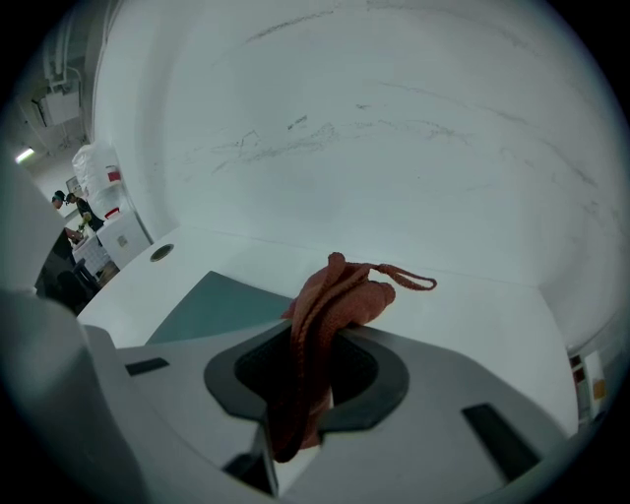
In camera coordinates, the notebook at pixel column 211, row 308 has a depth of 14.2 centimeters.
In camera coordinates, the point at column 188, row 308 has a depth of 14.0 centimeters.
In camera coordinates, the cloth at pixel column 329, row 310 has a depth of 8.7 centimeters.
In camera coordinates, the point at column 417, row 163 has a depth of 12.0 centimeters.
